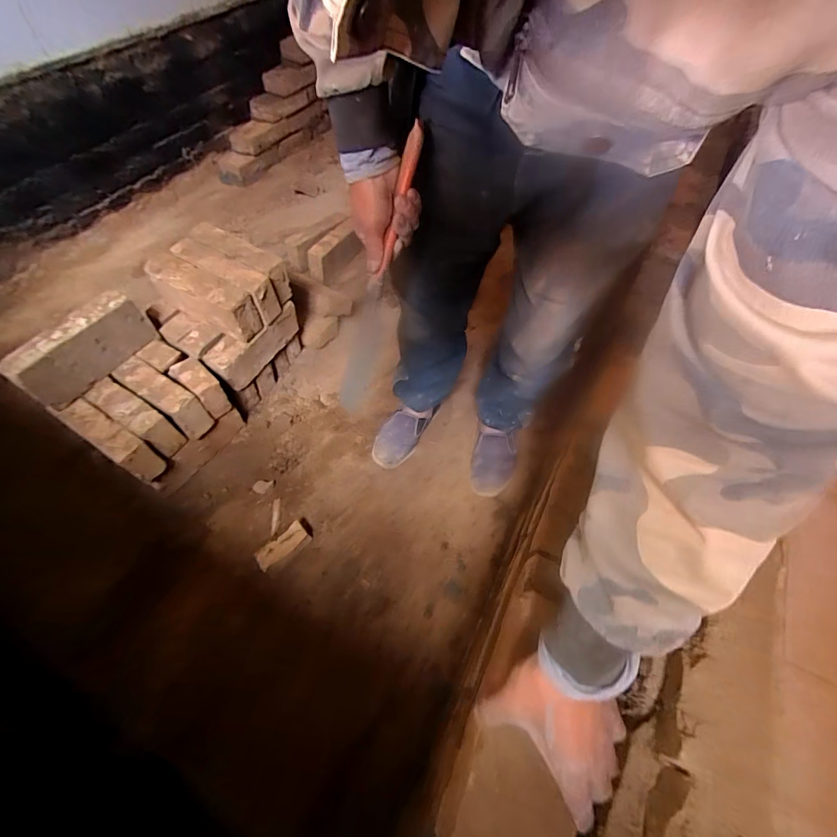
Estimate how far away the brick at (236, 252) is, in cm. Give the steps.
Edges: (195, 226), (292, 296)
Real size ≈ 27.1 cm
Size in pixels = √((292 − 195)² + (296 − 226)²) = 120 px
Focal length ≈ 400 px
Depth = focal length × real size / size in pixels = 400 × 27.1 / 120 = 90.3 cm
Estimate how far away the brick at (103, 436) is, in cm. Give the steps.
Edges: (65, 408), (161, 475)
Real size ≈ 23.3 cm
Size in pixels = √((161 − 65)² + (475 − 408)²) = 117 px
Depth = focal length × real size / size in pixels = 400 × 23.3 / 117 = 79.7 cm
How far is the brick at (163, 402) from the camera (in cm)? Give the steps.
Edges: (124, 363), (209, 431)
Real size ≈ 23.5 cm
Size in pixels = √((209 − 124)² + (431 − 363)²) = 109 px
Depth = focal length × real size / size in pixels = 400 × 23.5 / 109 = 86.2 cm
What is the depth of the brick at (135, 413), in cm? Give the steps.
Edges: (94, 385), (181, 447)
Real size ≈ 22.1 cm
Size in pixels = √((181 − 94)² + (447 − 385)²) = 107 px
Depth = focal length × real size / size in pixels = 400 × 22.1 / 107 = 82.6 cm
